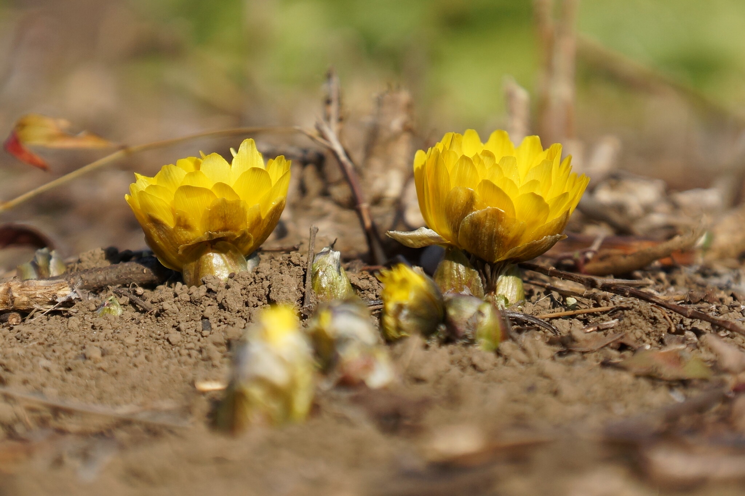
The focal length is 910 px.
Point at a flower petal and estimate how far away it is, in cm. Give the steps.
Position in the image: (489, 233)
Endpoints: (458, 237), (524, 229)
Size in pixels = sqrt((524 - 458)^2 + (237 - 229)^2) = 66 px
Real size ≈ 1.4 cm
Depth = focal length * real size / size in pixels = 910 * 1.4 / 66 = 19.3 cm
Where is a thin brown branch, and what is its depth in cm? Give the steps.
Position in the image: (347, 167)
Endpoints: (329, 71), (380, 264)
Size in pixels = sqrt((380 - 329)^2 + (264 - 71)^2) = 200 px
Real size ≈ 5.6 cm
Depth = focal length * real size / size in pixels = 910 * 5.6 / 200 = 25.5 cm
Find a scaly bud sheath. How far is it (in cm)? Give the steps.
Position in the image: (269, 374)
Endpoints: (238, 431), (293, 310)
Size in pixels = sqrt((293 - 238)^2 + (431 - 310)^2) = 133 px
Real size ≈ 2.2 cm
Depth = focal length * real size / size in pixels = 910 * 2.2 / 133 = 15.1 cm
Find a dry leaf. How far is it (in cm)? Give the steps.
Position in the image: (638, 256)
Endpoints: (583, 272), (700, 236)
Size in pixels = sqrt((700 - 583)^2 + (272 - 236)^2) = 122 px
Real size ≈ 3.2 cm
Depth = focal length * real size / size in pixels = 910 * 3.2 / 122 = 23.9 cm
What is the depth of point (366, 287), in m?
0.216
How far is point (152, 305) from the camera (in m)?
0.207
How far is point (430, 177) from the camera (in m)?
0.203
